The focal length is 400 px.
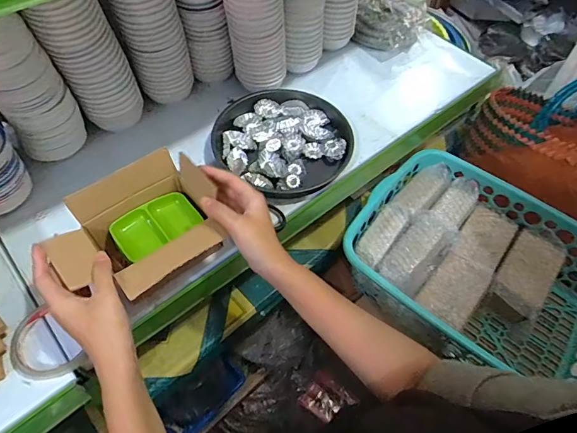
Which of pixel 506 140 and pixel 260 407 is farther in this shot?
pixel 260 407

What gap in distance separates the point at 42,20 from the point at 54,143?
0.171 m

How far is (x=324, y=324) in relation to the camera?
1.530 feet

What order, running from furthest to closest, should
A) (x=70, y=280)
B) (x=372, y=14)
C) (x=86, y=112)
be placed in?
(x=372, y=14) → (x=86, y=112) → (x=70, y=280)

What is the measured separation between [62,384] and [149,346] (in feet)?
0.511

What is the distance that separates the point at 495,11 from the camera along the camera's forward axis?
7.046 feet

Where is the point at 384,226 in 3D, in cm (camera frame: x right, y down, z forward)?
(16.9, 1.8, 70.1)

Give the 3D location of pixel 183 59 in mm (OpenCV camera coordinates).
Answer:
(-171, -256, 668)

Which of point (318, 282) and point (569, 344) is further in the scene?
point (569, 344)

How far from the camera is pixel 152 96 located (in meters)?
0.688

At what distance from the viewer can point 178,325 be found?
62.9 cm

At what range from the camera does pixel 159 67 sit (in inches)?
25.78

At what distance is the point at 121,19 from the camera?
577 mm

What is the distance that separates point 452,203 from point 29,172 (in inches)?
27.16

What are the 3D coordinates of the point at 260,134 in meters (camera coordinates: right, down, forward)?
(-0.045, -0.134, 0.661)

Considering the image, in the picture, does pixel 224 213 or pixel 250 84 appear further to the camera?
pixel 250 84

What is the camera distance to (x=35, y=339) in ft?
1.567

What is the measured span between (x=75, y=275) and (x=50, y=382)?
0.415 feet

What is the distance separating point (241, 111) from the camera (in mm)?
684

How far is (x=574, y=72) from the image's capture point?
0.801m

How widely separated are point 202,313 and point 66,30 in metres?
0.430

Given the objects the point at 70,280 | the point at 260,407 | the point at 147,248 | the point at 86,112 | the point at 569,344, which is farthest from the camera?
the point at 260,407

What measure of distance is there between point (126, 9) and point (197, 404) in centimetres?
72.3
